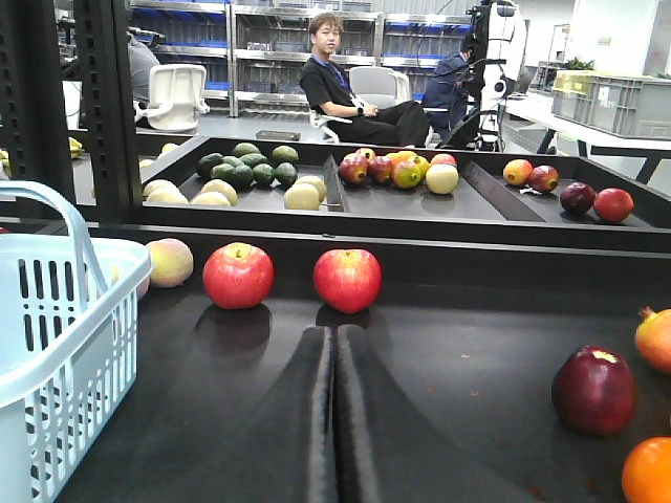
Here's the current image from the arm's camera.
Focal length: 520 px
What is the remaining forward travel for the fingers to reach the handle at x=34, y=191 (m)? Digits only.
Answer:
0.277
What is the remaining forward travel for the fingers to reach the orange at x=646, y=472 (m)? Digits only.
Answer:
0.216
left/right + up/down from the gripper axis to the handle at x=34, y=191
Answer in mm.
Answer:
left by 219, down by 38
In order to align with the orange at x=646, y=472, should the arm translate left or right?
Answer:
right
